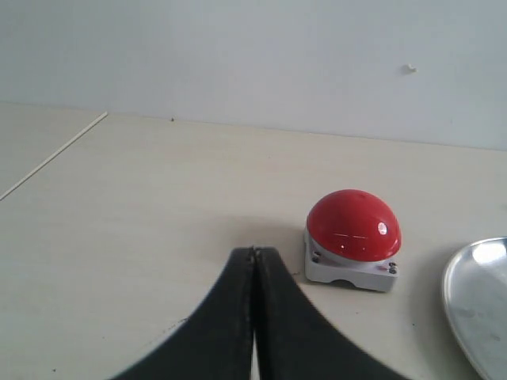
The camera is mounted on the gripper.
Which way to the red button from the tool tip, left or right?

Looks like right.

What's the approach-axis offset to the red button from the fingertips?

The red button is 9 inches ahead.

